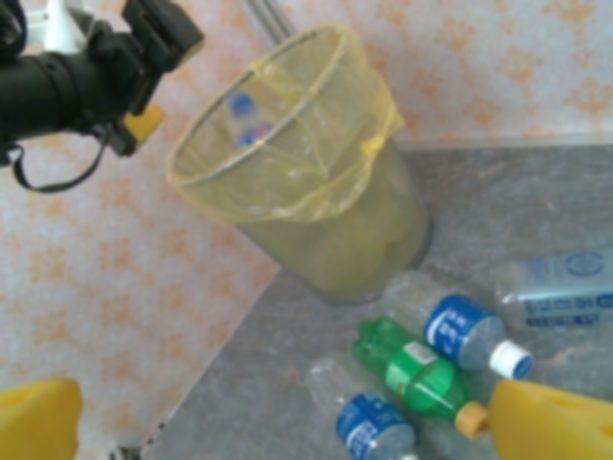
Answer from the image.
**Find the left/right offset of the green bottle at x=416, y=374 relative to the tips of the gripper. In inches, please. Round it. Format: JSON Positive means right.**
{"right_in": 5}

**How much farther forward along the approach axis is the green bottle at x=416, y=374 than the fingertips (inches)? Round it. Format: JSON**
{"estimate_in": 9}

